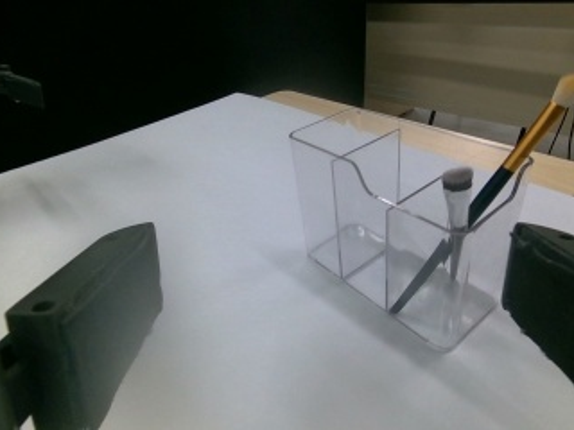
### Quick one: the spot at pixel column 497, row 115 or the spot at pixel column 528, row 43, which is farther out from the camera?
the spot at pixel column 497, row 115

### For this image, determine the depth of the spot at pixel column 33, row 285. Answer in millimeters.
about 319 mm

### Estimate the true distance between the spot at pixel column 506, row 400 and the spot at pixel column 293, row 110. Answer in millimeters.
about 472 mm

### So how far away from us is the spot at pixel column 506, row 400 in this picture (millimeters)?
about 191 mm

### camera to the spot at pixel column 178, row 133 distance pls
Answer in millimeters.
about 565 mm

### I'd like to know which is nearer the camera: the spot at pixel column 293, row 110 or the spot at pixel column 219, row 251.
the spot at pixel column 219, row 251

### In three-dimensional space, how far apart are the spot at pixel column 33, row 285 and the spot at pixel column 528, row 43 (millimeters)?
about 1463 mm

### Can you measure the spot at pixel column 219, row 251 to the spot at pixel column 178, row 133 (millimeters)?
about 300 mm

